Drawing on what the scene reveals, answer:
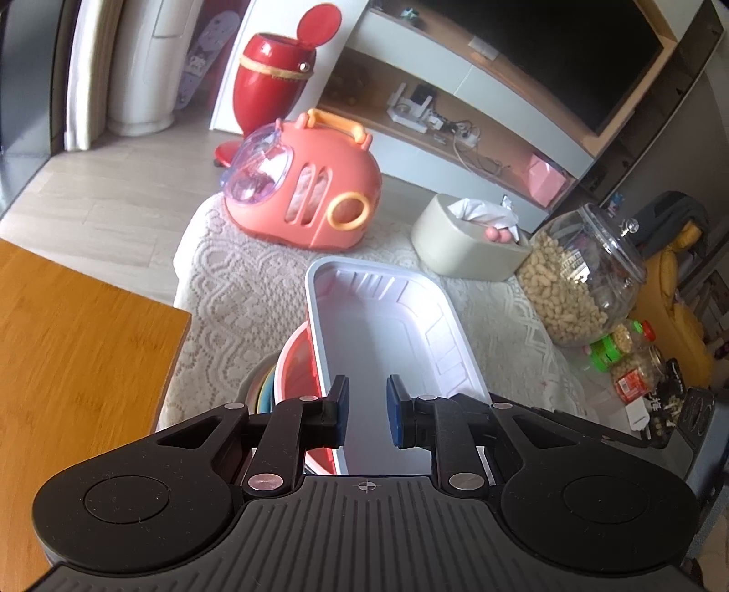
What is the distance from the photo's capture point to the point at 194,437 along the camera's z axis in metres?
0.08

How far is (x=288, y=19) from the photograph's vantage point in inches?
37.28

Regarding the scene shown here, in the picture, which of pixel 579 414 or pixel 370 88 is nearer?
pixel 579 414

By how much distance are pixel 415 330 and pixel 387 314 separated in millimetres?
27

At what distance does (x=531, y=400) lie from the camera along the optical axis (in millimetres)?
498

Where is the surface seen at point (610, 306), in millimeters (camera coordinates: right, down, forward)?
(489, 12, 553)

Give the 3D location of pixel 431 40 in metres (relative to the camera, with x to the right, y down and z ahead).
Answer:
(0.291, -1.146, 1.162)

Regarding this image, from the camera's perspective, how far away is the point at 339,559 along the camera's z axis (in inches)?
1.62

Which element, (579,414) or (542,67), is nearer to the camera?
(579,414)

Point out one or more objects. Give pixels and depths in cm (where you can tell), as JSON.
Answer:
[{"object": "red bin", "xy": [274, 78], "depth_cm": 89.7}, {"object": "glass peanut jar", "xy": [579, 283]}, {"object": "pink bowl", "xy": [296, 364]}, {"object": "beige tissue box", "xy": [465, 242], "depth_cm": 52.8}, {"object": "wooden tabletop", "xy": [78, 364], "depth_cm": 15.6}, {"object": "pink pet carrier", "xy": [305, 196], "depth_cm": 40.2}]

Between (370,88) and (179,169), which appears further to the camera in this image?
(370,88)

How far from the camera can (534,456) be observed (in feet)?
0.21

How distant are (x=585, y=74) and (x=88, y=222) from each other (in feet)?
8.16

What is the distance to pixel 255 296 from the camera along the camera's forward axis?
1.288 feet

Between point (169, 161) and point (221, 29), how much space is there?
2.381 ft

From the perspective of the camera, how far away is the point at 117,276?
72.1 centimetres

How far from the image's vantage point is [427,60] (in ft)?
4.08

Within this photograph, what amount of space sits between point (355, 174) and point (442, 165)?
4.889 ft
